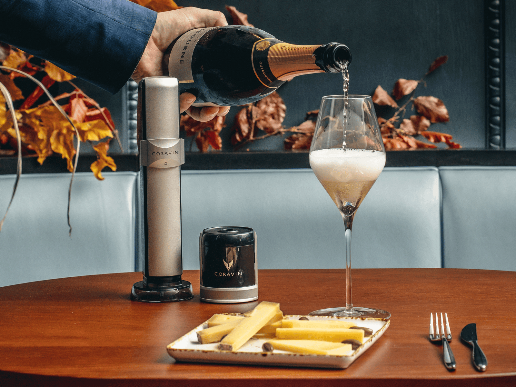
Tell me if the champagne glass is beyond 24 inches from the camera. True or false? true
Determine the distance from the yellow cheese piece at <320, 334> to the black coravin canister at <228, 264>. approximately 7.9 inches
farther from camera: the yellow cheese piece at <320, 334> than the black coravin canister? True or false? false
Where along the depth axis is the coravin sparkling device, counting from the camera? approximately 36.3 inches
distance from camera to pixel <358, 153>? approximately 34.0 inches
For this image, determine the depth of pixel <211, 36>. approximately 39.8 inches
